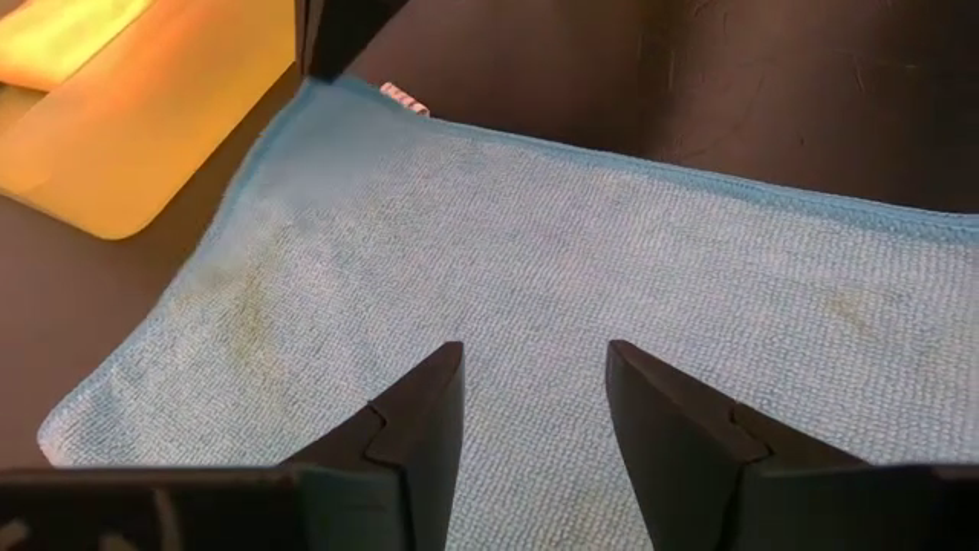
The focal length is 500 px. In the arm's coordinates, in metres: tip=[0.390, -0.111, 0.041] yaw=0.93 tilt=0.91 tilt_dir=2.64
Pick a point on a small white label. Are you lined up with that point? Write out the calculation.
Small white label: at (404, 101)
Where the gripper would land if it went straight down: (556, 431)
Gap right in the picture ≈ -0.068 m
Gap up in the picture ≈ 0.171 m
Picture right, in the arm's axes = (cos(yaw), sin(yaw)) = (cos(0.93), sin(0.93)) = (0.598, 0.802)
Picture up, in the arm's axes = (-sin(yaw), cos(yaw)) = (-0.802, 0.598)
Move = gap right × picture right + gap up × picture up = -0.068 × (0.598, 0.802) + 0.171 × (-0.802, 0.598) = (-0.178, 0.048) m
Goal = tip + move = (0.390, -0.111) + (-0.178, 0.048) = (0.212, -0.063) m
Length of the move = √((-0.178)² + 0.048²) = 0.184 m
Lined up (within 0.02 m)? 0.184 ≥ 0.02, so no
